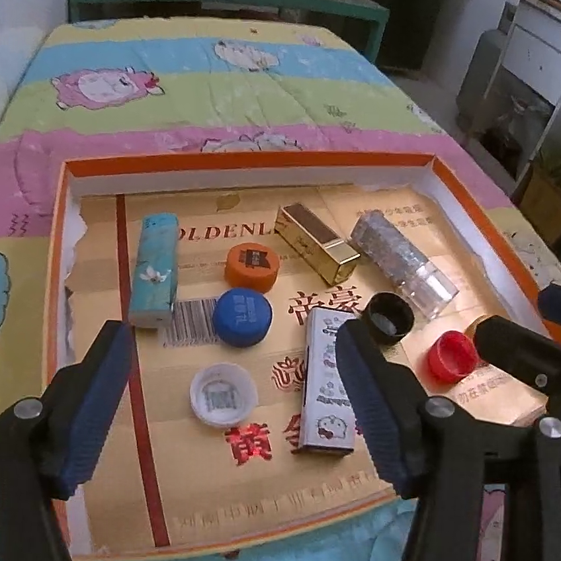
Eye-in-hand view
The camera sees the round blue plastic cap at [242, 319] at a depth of 0.198 m.
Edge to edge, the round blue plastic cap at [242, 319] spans 0.030 m.
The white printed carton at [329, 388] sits 0.178 m from the camera.
